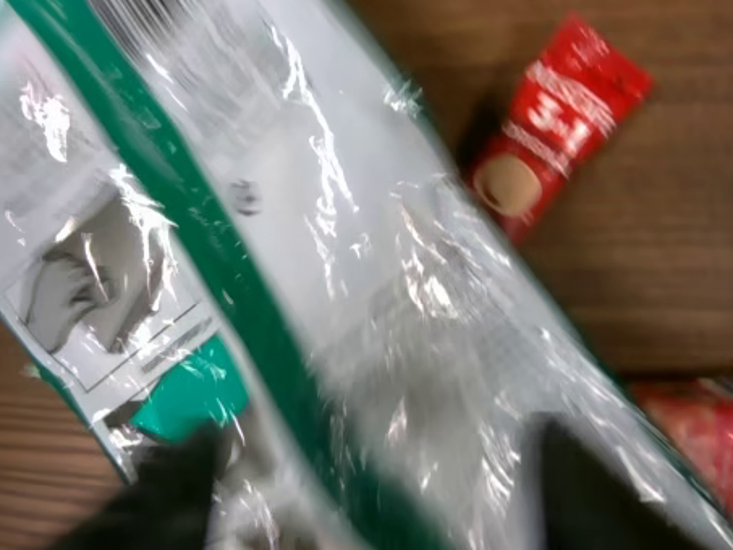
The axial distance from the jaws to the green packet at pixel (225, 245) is 6.0 cm.
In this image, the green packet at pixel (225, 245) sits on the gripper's left.
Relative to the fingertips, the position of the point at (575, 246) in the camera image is higher.
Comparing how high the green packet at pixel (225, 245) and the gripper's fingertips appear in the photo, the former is higher.
